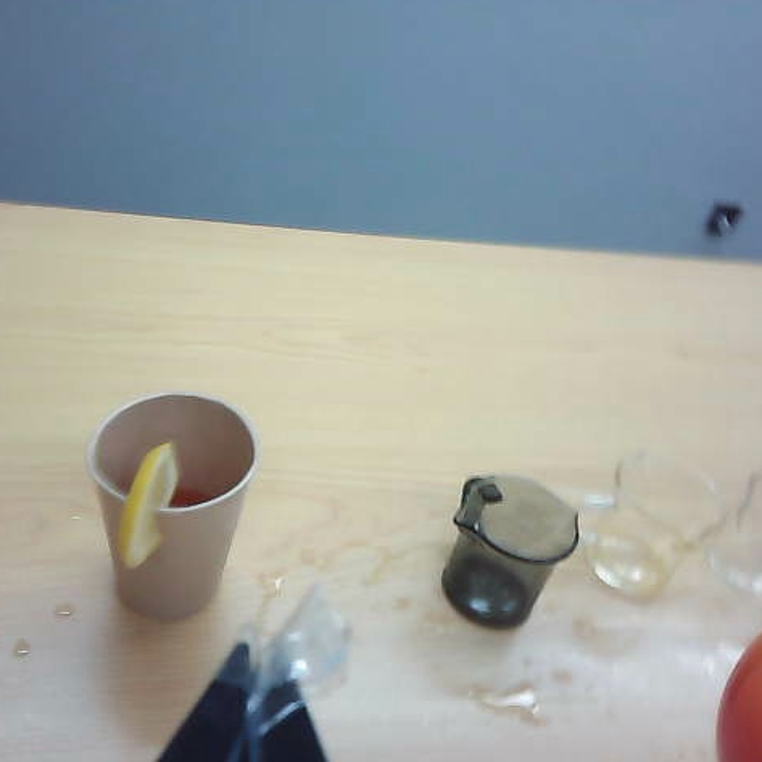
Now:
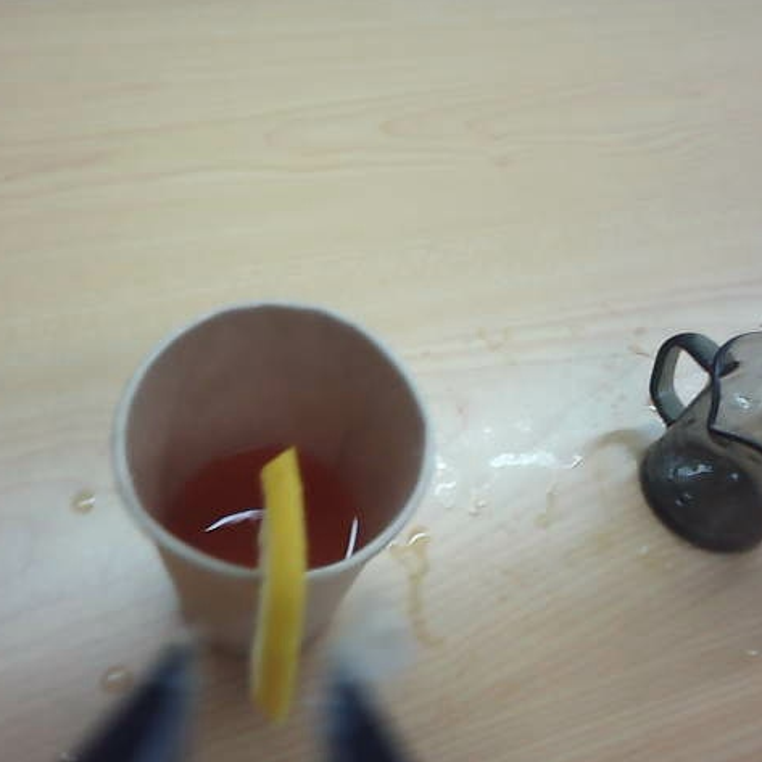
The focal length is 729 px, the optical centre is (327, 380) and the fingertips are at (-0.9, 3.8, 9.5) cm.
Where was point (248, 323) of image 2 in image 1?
[182, 404]
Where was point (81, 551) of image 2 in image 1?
[65, 541]
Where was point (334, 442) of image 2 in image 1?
[219, 477]
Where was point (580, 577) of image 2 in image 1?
[379, 619]
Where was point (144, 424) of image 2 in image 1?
[111, 444]
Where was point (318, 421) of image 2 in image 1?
[213, 465]
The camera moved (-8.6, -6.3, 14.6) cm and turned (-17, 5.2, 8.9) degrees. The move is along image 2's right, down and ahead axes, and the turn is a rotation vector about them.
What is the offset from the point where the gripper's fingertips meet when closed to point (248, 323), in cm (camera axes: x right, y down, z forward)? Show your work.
Match in image 1: (182, 404)
Lens distortion: small
With the camera's turn undone = (182, 404) rotated by (17, -5.2, -8.9) degrees = (94, 211)
Disparity in x = 94 - 248 = -154 px
Pixels from centre = 94 - 327 = -233 px
Depth = (focal length · move right - pixels from centre · move ahead) / disparity = (729 · (-8.6) - (-233) · 14.6) / (-154) = (-6269.4 - (-3401.8)) / (-154) = -2867.6 / (-154) = 18.6 cm
Right of the camera = (x - centre x) · depth / focal length = (248 - 327) · 18.6 / 729 = -2.0 cm
Down from the camera = (y - centre y) · depth / focal length = (323 - 380) · 18.6 / 729 = -1.5 cm
Offset = (right, down, depth) - fingertips = (-2.0, -1.5, 18.6) - (-0.9, 3.8, 9.5) = (-1.1, -5.3, 9.1) cm
Would closing now pinch that exact spot? no
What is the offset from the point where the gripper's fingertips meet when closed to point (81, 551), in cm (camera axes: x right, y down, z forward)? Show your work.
Match in image 1: (65, 541)
Lens distortion: small
With the camera's turn undone = (65, 541) rotated by (17, -5.2, -8.9) degrees = (8, 368)
Disparity in y = 368 - 551 = -183 px
Pixels from centre = 368 - 380 = -12 px
Depth = (focal length · move down - pixels from centre · move ahead) / disparity = (729 · (-6.3) - (-12) · 14.6) / (-183) = (-4592.7 - (-175.2)) / (-183) = -4417.5 / (-183) = 24.1 cm
Right of the camera = (x - centre x) · depth / focal length = (81 - 327) · 24.1 / 729 = -8.1 cm
Down from the camera = (y - centre y) · depth / focal length = (551 - 380) · 24.1 / 729 = 5.7 cm
Offset = (right, down, depth) - fingertips = (-8.1, 5.7, 24.1) - (-0.9, 3.8, 9.5) = (-7.2, 1.9, 14.6) cm
Would closing now pinch that exact spot? no
